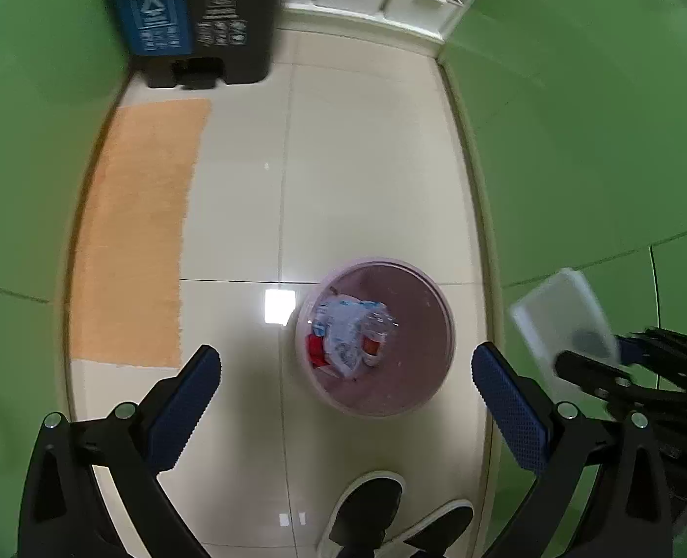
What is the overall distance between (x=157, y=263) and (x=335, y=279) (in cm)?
37.4

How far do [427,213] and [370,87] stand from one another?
384 millimetres

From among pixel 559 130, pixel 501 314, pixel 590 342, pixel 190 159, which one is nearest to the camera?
pixel 590 342

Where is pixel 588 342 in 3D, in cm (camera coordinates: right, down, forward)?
(13.9, 3.8, 12.8)

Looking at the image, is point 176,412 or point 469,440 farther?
point 469,440

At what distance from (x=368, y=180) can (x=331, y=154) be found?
101mm

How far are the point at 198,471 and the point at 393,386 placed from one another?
416mm

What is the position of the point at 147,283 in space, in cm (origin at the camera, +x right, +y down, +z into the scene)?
(-37.6, 1.3, 49.3)

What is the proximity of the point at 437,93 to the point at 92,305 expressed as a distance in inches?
40.96

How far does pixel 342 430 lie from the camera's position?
53.4cm

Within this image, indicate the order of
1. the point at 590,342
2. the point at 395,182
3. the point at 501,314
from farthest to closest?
the point at 395,182 > the point at 501,314 > the point at 590,342

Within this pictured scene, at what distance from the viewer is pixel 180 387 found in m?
0.079

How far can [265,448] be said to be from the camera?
495 millimetres

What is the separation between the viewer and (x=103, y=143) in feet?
1.635

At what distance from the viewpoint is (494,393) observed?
0.089 meters

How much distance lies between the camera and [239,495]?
18.20 inches

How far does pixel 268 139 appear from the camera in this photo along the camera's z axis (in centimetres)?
59.8

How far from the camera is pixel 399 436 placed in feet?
1.825

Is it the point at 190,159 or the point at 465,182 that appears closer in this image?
the point at 190,159

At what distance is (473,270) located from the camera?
0.662 metres

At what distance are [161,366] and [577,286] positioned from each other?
0.606 m

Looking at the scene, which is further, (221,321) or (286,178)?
(286,178)

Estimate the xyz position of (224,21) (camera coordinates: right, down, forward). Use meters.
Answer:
(-0.242, -0.515, 0.408)
